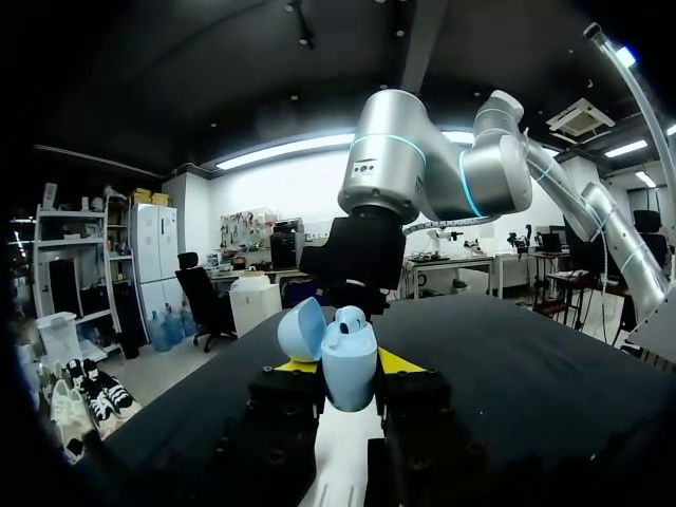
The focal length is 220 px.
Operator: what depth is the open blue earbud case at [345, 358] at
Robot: 8.8 cm.
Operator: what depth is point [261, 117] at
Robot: 266.7 cm.
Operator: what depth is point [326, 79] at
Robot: 221.1 cm.
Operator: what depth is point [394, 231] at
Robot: 21.9 cm.
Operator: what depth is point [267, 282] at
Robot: 221.5 cm.
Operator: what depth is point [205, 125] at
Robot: 250.7 cm.
